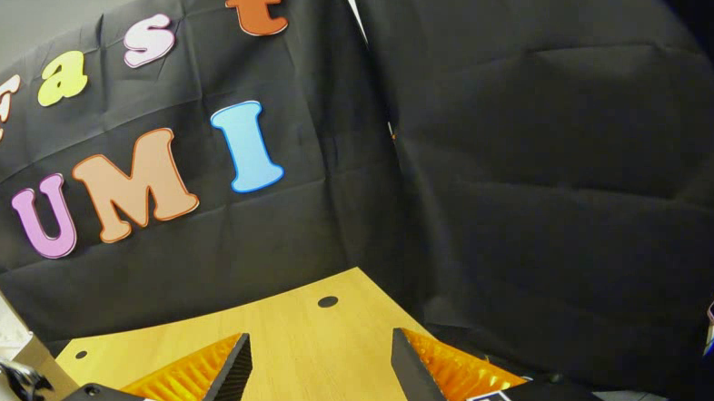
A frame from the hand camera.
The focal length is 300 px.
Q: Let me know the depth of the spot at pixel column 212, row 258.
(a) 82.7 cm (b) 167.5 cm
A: (a)
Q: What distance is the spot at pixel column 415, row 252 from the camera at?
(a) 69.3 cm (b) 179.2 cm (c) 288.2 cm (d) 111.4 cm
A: (d)
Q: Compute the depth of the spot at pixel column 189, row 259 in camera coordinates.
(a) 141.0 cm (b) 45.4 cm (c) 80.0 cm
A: (c)
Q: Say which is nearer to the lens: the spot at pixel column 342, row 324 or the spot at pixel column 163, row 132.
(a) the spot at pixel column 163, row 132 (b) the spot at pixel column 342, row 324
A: (b)
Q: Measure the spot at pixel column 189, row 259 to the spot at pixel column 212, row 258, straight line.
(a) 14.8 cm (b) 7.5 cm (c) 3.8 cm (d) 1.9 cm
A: (b)
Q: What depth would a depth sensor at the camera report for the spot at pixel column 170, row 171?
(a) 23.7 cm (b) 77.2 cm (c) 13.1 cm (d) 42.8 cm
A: (b)
